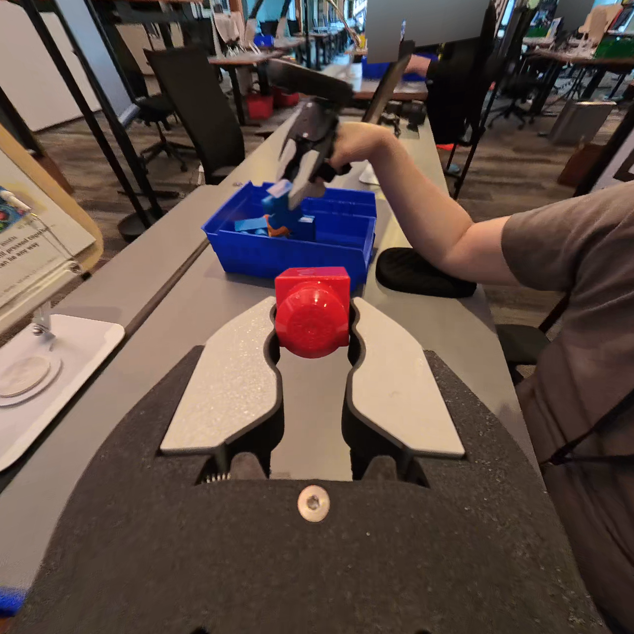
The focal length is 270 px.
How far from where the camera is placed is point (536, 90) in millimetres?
3882

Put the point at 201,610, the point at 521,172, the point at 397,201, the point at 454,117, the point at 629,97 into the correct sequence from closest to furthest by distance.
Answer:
1. the point at 201,610
2. the point at 397,201
3. the point at 454,117
4. the point at 521,172
5. the point at 629,97

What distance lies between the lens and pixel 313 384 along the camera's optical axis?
14.65 inches

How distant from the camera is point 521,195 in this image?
7.506 feet

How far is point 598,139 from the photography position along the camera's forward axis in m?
3.15

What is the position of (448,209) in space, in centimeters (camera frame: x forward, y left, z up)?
(44.8, -22.2, 18.1)

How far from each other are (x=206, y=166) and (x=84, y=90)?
4.75 meters

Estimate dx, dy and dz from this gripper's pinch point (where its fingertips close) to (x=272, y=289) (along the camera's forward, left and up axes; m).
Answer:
(0.360, 0.083, 0.044)

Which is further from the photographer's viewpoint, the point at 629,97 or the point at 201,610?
the point at 629,97

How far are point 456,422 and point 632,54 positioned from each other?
16.102 ft

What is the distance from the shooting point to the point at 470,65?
154.9cm

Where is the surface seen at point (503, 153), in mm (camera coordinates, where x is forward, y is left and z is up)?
(2956, -2068, 1818)

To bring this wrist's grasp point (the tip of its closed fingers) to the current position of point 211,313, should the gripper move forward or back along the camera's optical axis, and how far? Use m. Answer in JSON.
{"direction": "forward", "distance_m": 0.317}

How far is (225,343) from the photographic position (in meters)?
0.10

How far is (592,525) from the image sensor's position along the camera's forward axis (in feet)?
0.93

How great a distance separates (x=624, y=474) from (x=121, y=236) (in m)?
2.53

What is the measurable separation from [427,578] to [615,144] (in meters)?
0.91

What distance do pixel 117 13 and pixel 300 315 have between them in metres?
2.61

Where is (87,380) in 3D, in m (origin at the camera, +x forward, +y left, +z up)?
(0.378, 0.326, -0.091)

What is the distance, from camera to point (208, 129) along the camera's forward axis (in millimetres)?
1227

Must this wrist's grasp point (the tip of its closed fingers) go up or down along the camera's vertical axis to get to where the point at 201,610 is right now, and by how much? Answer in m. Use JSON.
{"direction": "down", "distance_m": 0.050}

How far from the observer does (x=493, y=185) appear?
242.6 cm

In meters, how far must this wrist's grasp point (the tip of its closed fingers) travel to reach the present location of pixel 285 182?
0.36

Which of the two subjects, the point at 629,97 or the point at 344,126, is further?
the point at 629,97

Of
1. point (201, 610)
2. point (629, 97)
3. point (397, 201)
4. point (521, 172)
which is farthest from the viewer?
point (629, 97)

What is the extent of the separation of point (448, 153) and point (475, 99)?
1.38 meters

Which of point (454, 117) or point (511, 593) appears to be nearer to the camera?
point (511, 593)
